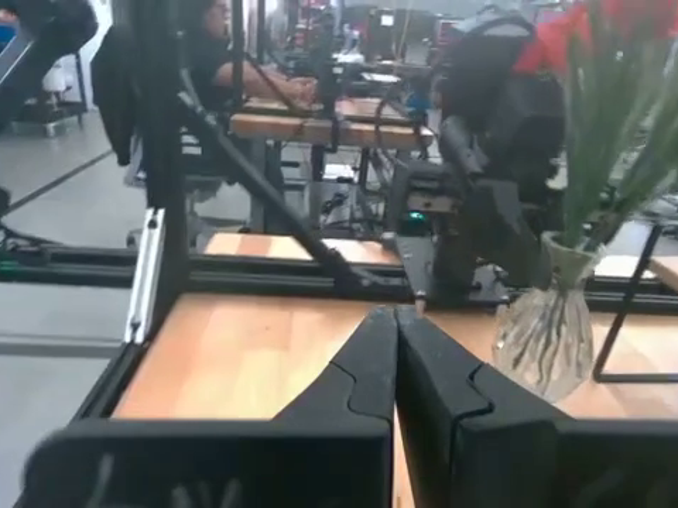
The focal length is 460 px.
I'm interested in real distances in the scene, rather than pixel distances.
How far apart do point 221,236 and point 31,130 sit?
4.394 metres

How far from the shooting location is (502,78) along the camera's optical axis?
0.349 meters

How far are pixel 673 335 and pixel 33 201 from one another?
3.327 metres

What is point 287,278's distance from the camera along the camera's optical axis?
582 mm

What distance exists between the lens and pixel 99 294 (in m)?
0.547

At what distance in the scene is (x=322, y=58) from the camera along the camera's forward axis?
5.954 feet

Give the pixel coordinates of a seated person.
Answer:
(218, 64)

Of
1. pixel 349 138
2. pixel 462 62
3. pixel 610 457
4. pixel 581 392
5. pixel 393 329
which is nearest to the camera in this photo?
pixel 610 457

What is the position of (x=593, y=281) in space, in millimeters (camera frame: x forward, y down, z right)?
(639, 39, 362)

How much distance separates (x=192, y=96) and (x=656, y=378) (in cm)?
57.5

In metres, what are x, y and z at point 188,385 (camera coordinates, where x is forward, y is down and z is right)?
(0.425, 0.121, -0.138)

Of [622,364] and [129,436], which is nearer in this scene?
[129,436]

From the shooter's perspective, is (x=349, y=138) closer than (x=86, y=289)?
No

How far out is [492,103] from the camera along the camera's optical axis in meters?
0.359

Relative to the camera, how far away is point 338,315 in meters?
0.545

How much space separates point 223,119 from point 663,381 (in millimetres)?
1611

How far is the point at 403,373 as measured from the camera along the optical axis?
3.36 inches

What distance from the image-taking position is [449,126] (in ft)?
1.226
